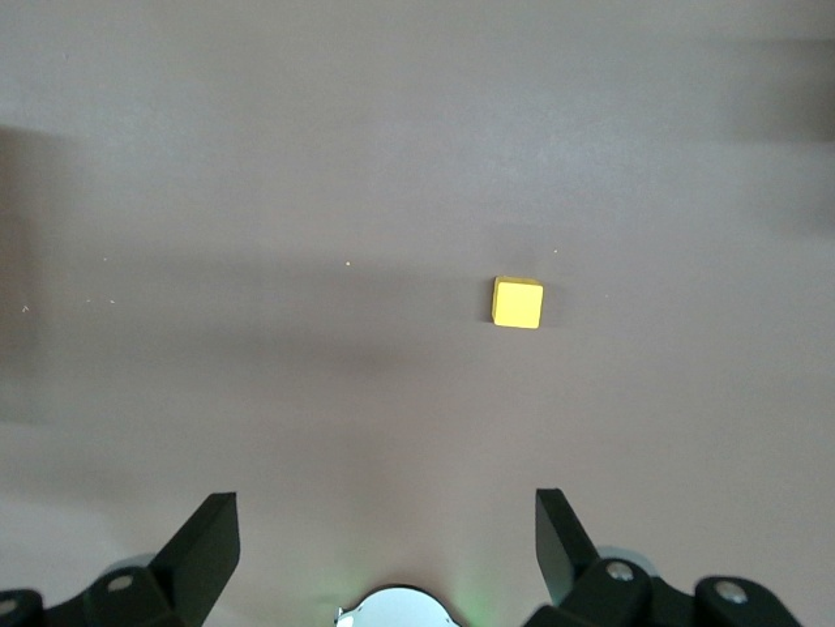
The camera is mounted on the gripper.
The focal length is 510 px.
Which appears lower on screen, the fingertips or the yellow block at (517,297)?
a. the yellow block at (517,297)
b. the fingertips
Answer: b
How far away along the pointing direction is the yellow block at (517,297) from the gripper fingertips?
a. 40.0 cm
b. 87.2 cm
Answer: a
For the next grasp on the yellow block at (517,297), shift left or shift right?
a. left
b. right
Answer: b
